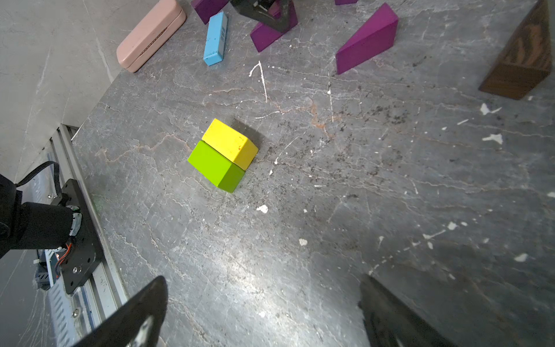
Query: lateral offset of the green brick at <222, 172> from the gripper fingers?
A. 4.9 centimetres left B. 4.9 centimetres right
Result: A
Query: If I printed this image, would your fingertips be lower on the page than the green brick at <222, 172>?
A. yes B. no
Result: A
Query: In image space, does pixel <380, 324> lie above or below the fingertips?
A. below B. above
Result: A
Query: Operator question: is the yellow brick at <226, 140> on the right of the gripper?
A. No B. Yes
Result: A
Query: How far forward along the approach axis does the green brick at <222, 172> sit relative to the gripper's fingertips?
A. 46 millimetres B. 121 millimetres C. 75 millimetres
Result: B
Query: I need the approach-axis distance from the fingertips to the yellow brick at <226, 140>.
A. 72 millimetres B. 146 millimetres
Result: B
